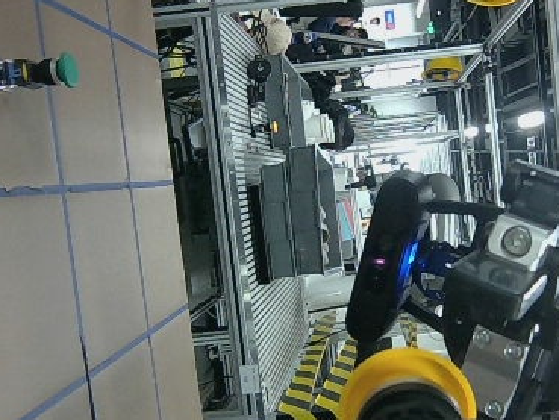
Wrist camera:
the point at (111,196) depth estimate = 107.8 cm
the point at (82,141) or the point at (276,246) in front = the point at (82,141)
real distance the point at (276,246) to the point at (515,325) = 203.8 cm
farther target (the point at (256,238), the point at (515,325)) = the point at (256,238)
closest to lens, the point at (256,366) or the point at (91,144) = the point at (91,144)
